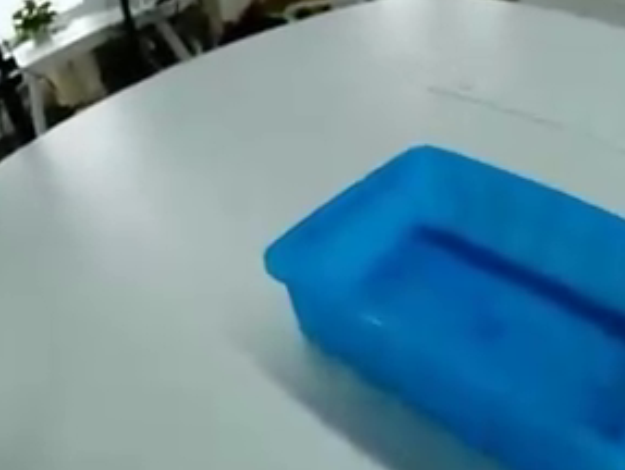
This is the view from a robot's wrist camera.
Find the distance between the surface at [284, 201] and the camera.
33 centimetres
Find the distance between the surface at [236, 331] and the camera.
24 centimetres
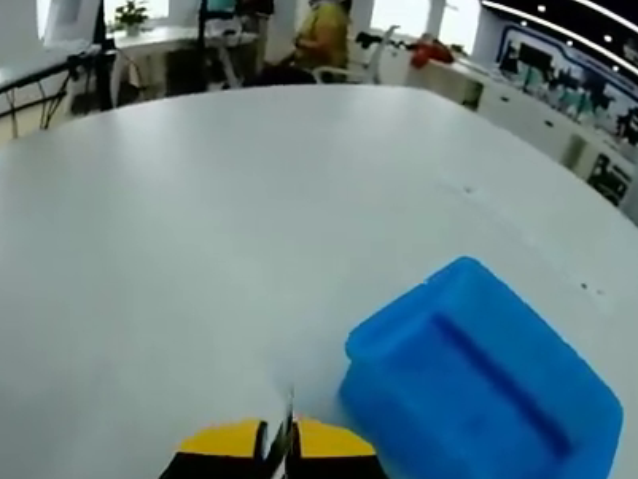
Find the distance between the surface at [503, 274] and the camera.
30 centimetres
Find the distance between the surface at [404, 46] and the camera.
285 centimetres
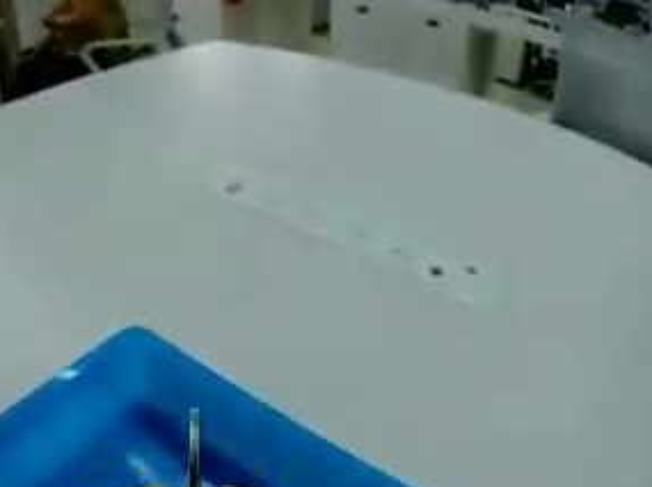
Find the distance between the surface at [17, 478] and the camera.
17 centimetres
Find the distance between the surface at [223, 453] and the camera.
22 centimetres
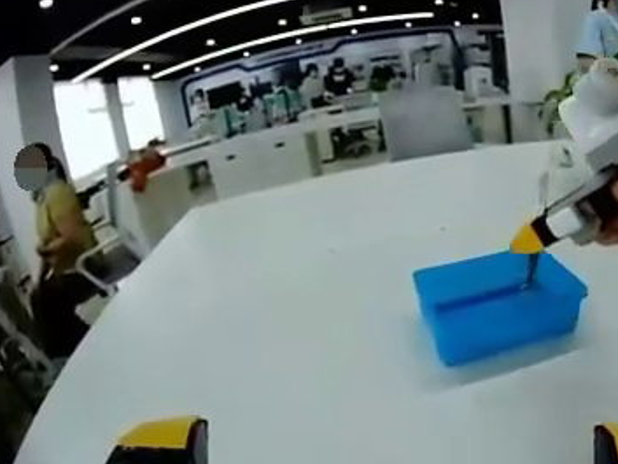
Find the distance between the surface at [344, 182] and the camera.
105 centimetres
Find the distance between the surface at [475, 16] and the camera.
446 centimetres
